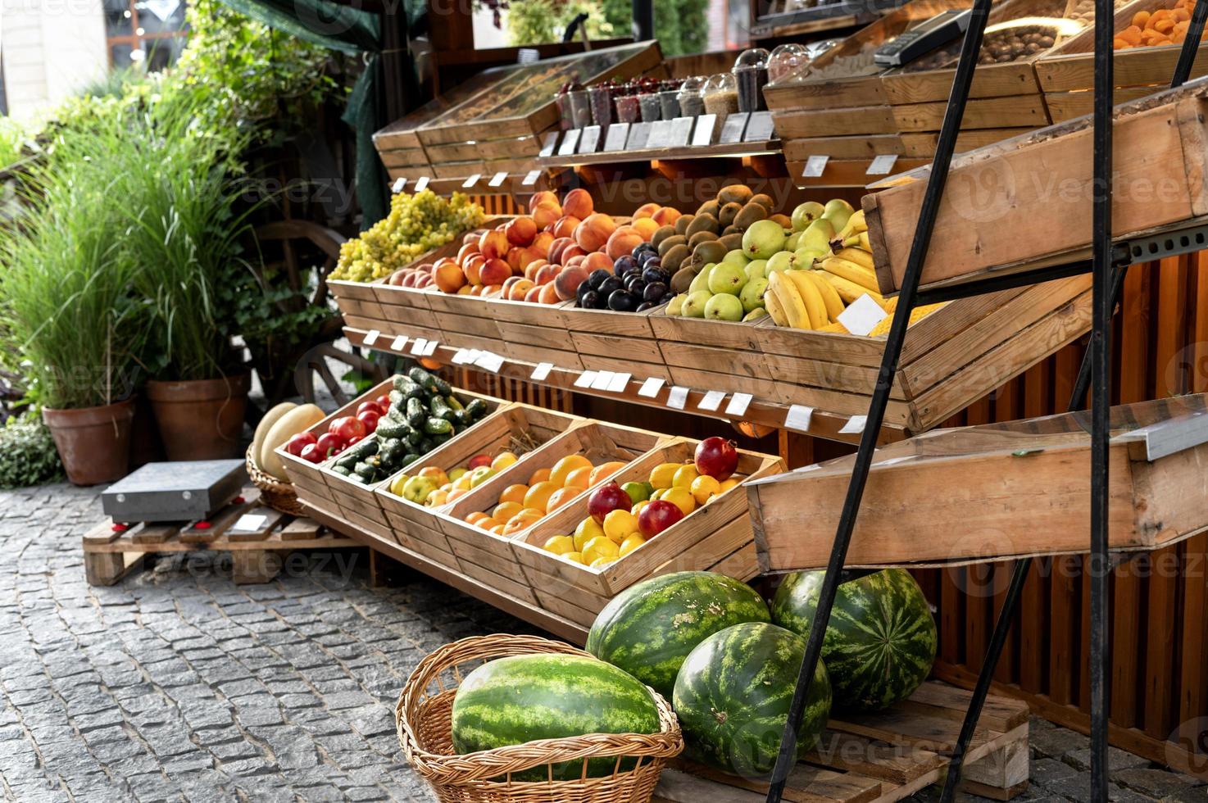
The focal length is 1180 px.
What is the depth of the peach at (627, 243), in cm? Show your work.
Opposite edges: (607, 256), (638, 230)
Actual size ≈ 13.5 cm
Apparent size = √((638 − 607)² + (256 − 230)²) = 40 px
Distance from the camera = focal length × actual size ÷ apparent size = 1180 × 13.5 ÷ 40 = 398.2 cm
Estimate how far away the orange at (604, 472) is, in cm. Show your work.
Opposite edges: (588, 484), (625, 462)
Actual size ≈ 13.9 cm
Apparent size = √((625 − 588)² + (484 − 462)²) = 43 px
Distance from the camera = focal length × actual size ÷ apparent size = 1180 × 13.9 ÷ 43 = 381.4 cm
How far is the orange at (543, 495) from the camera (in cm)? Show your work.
Opposite edges: (546, 481), (534, 509)
Actual size ≈ 9.9 cm
Apparent size = √((546 − 534)² + (509 − 481)²) = 30 px
Distance from the camera = focal length × actual size ÷ apparent size = 1180 × 9.9 ÷ 30 = 389.4 cm
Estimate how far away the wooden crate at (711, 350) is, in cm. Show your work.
Opposite edges: (649, 315), (773, 398)
Actual size ≈ 40.6 cm
Apparent size = √((773 − 649)² + (398 − 315)²) = 149 px
Distance from the camera = focal length × actual size ÷ apparent size = 1180 × 40.6 ÷ 149 = 321.5 cm
